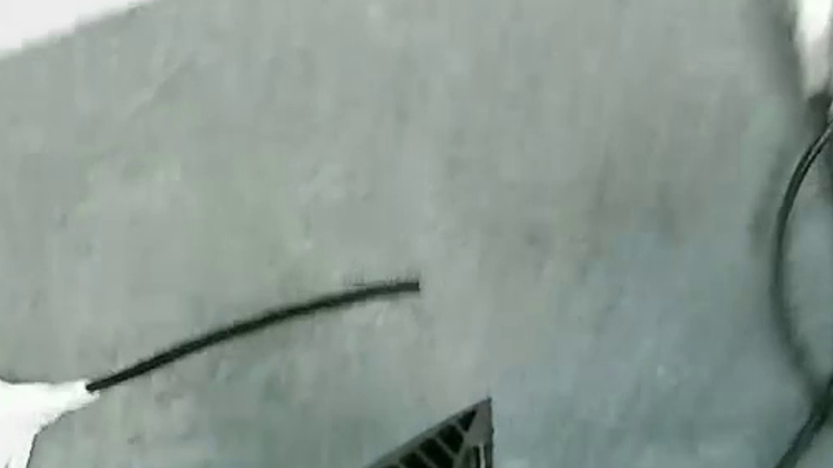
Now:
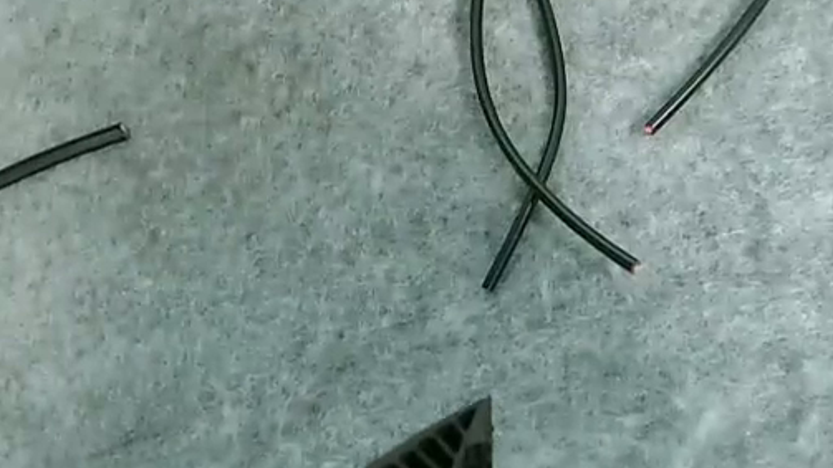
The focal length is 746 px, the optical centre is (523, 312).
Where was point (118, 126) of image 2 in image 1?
[415, 282]
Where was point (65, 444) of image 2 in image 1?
out of view
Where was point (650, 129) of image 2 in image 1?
out of view
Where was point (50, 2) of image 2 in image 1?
[379, 167]
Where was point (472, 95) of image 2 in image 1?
[763, 301]
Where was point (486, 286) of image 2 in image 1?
out of view
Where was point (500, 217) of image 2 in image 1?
[781, 426]
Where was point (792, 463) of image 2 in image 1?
out of view
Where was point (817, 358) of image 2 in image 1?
out of view
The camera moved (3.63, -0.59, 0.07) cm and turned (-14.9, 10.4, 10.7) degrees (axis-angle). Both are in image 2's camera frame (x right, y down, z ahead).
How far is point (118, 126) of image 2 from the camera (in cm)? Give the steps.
In image 1: (415, 282)
Lens distortion: small
With the camera's turn undone = (415, 282) rotated by (14.9, -10.4, -10.7) degrees = (240, 112)
Parallax in x = 240 - 118 = 122 px
Pixels from centre = 240 - 523 = -283 px
Depth = (focal length * move right - pixels from centre * move ahead) / parallax = (746 * 3.63 - (-283) * 0.07) / 122 = (2707.98 - (-19.81)) / 122 = 2727.79 / 122 = 22.4 cm
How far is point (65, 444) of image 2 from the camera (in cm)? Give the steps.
In image 1: out of view, so can't triangulate
Depth: about 22.2 cm
